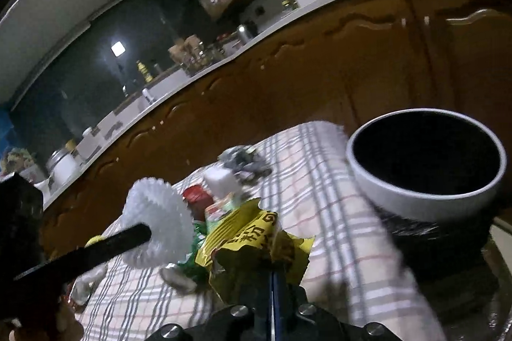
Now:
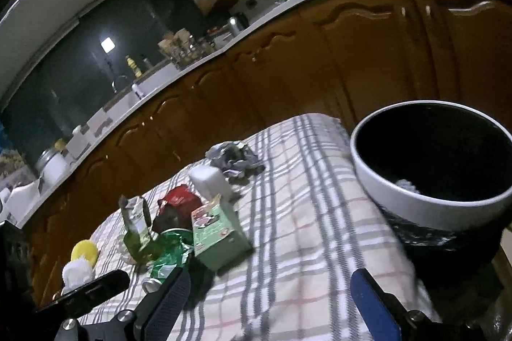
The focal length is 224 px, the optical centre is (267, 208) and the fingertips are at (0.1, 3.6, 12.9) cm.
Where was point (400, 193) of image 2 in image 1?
[386, 189]
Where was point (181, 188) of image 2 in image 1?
[195, 187]
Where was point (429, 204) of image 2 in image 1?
[411, 198]
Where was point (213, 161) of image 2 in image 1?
[225, 164]
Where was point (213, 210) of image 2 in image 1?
[226, 206]
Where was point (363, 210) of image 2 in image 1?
[356, 204]
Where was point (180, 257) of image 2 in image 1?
[196, 246]
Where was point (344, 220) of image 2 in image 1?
[340, 213]
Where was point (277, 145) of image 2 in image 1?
[284, 150]
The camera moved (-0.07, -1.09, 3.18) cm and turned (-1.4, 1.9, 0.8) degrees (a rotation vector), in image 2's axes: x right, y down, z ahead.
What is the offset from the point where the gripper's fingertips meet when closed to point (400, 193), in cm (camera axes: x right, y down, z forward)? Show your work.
In image 1: (386, 189)
Lens distortion: too large to triangulate
Depth by eye ≈ 14.2 cm
Right of the camera ≈ 9.7 cm
Down from the camera ≈ -1.1 cm
Offset = (right, down, depth) - fingertips = (9.7, -1.1, 14.2) - (0.1, 3.6, 12.9) = (9.6, -4.7, 1.3) cm
Between the fingers? no
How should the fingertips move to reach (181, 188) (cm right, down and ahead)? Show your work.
In image 1: (195, 187)
Lens distortion: small
Without the rotation = (195, 187) rotated by (1.4, -1.9, -0.8) degrees = (186, 182)
Parallax in y = 182 - 188 = -6 px, too small to triangulate
Depth by eye ≈ 29.2 cm
Right of the camera ≈ -11.8 cm
Down from the camera ≈ -2.8 cm
Offset = (right, down, depth) - fingertips = (-11.8, -2.8, 29.2) - (0.1, 3.6, 12.9) = (-11.9, -6.4, 16.3) cm
Between the fingers? no
